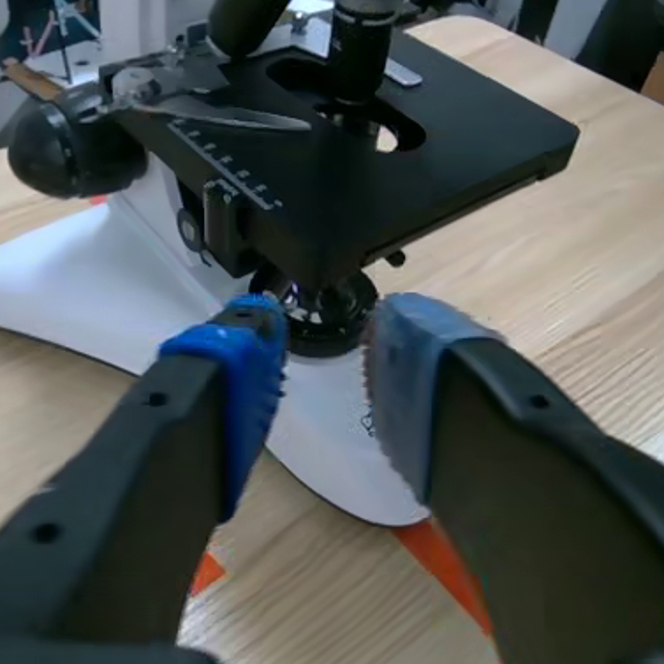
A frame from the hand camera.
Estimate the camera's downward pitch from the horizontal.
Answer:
46 deg
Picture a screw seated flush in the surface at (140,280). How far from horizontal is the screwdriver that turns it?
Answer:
71 deg
